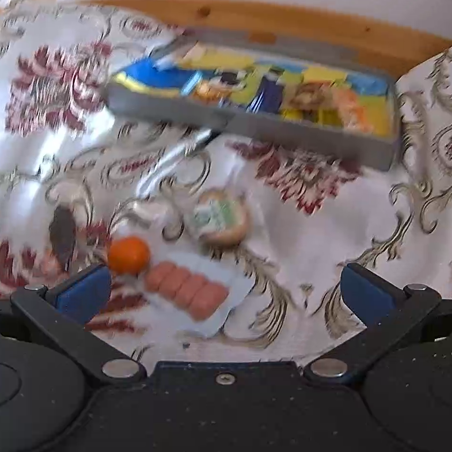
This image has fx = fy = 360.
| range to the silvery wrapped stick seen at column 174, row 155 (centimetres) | 36.6 |
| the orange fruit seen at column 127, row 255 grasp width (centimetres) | 3.7 |
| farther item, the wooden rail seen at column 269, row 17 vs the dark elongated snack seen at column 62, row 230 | wooden rail |
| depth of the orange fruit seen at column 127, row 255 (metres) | 0.277 |
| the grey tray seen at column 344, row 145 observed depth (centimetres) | 34.5 |
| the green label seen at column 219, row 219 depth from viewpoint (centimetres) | 30.2 |
